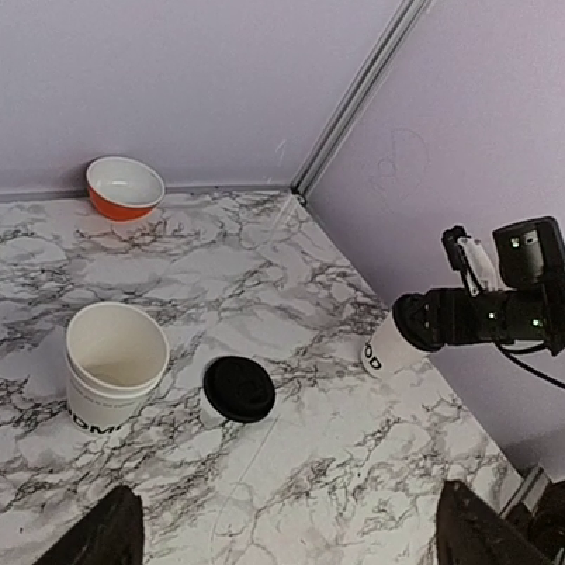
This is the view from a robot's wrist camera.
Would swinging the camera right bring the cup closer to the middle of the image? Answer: no
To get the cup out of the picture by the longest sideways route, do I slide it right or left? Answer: right
